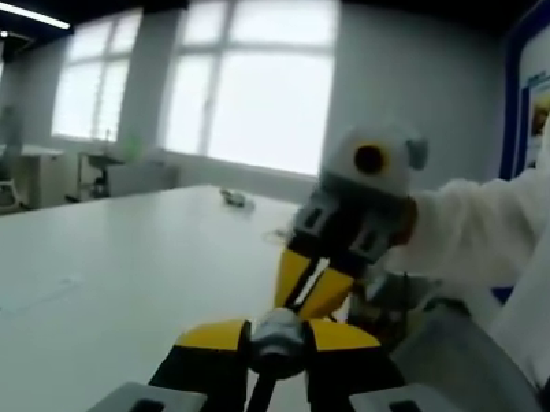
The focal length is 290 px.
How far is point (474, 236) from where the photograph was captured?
0.924 feet

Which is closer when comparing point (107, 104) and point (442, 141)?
point (442, 141)

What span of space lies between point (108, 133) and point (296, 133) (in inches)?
87.84

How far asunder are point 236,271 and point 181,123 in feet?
7.562

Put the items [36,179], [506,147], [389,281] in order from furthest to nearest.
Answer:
1. [36,179]
2. [506,147]
3. [389,281]

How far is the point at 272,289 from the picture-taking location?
2.465ft

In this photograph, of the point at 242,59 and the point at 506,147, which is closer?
the point at 506,147

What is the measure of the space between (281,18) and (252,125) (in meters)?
1.080

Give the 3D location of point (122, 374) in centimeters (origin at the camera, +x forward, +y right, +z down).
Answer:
(34.7, -23.3, 26.4)

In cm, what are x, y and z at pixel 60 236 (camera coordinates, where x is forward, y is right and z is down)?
(75.1, -69.4, 10.9)

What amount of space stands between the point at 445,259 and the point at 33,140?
538.6cm

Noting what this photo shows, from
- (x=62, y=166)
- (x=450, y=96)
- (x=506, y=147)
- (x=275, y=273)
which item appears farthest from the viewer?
(x=62, y=166)

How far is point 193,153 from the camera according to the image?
2715mm

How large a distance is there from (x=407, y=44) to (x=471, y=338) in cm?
252.8

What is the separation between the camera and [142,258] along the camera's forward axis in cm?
77.4

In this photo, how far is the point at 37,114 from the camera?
337.6 centimetres

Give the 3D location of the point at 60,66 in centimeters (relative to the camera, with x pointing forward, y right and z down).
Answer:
(311.0, -325.8, -205.0)

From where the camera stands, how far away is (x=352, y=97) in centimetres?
223.8

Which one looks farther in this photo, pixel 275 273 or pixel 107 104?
pixel 107 104

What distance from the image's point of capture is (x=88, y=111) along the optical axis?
9.928 feet

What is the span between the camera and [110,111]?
115.03 inches

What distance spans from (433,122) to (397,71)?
52.0 cm

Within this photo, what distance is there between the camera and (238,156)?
259.6 centimetres
